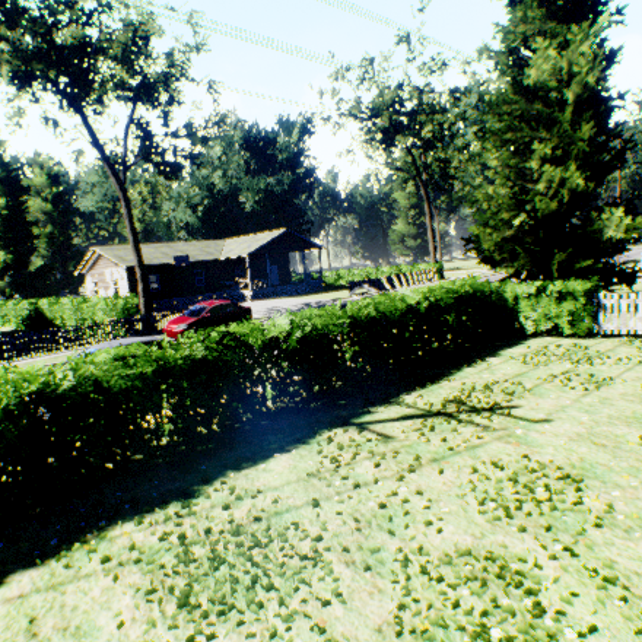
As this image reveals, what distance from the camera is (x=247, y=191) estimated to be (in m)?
59.1

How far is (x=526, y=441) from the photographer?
25.8ft

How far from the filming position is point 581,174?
742 inches

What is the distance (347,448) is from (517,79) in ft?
62.4

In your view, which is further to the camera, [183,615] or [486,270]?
[486,270]

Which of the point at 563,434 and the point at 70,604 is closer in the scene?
the point at 70,604

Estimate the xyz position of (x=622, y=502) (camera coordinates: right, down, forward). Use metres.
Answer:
(3.54, 2.18, 5.83)

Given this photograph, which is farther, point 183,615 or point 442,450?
point 442,450

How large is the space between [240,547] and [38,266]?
3010 inches

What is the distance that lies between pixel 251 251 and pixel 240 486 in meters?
38.6

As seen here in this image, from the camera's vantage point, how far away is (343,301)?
35.2 meters

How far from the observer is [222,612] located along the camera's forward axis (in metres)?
4.28

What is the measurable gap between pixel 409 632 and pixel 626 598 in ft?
6.42

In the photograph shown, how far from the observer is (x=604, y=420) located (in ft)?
27.9

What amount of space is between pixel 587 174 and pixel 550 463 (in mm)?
15401

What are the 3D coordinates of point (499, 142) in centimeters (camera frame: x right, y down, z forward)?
(757, -765, 2122)

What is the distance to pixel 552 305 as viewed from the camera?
15610 millimetres

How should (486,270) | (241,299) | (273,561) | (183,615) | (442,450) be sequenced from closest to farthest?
1. (183,615)
2. (273,561)
3. (442,450)
4. (241,299)
5. (486,270)

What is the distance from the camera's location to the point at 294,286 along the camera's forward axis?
49.1 meters

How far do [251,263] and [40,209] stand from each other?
40842mm

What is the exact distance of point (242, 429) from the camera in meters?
9.34

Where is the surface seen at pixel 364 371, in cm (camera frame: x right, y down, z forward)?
(101, 127, 1169)

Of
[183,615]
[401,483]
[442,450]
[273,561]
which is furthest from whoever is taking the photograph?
[442,450]
